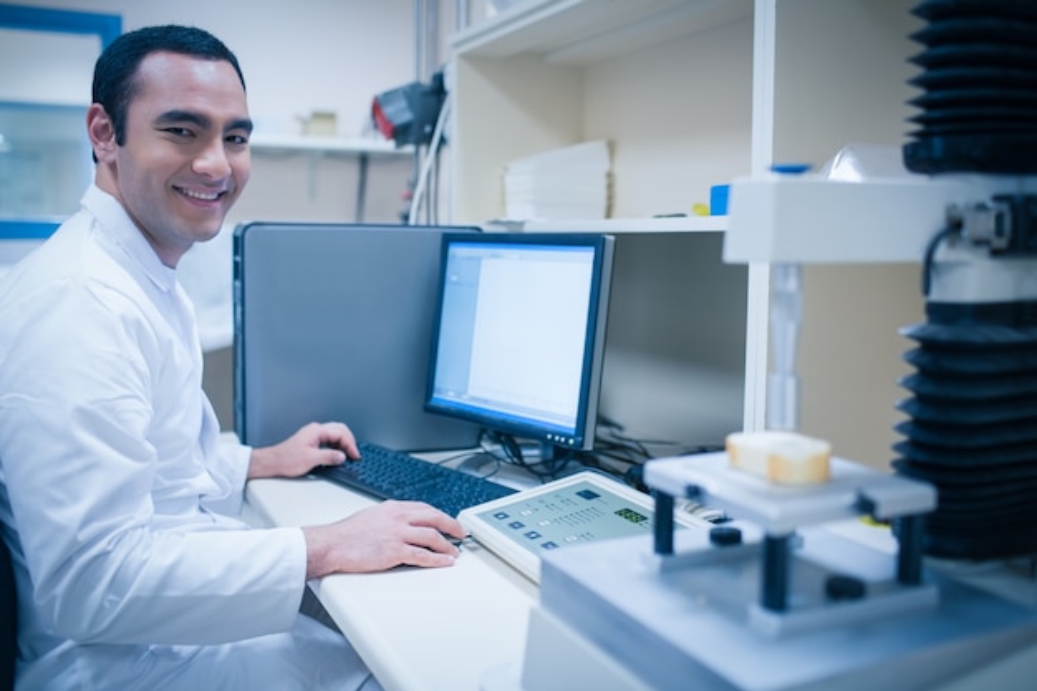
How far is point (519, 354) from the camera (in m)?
1.356
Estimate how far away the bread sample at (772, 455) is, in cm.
58.1
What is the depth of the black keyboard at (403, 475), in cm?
128.8
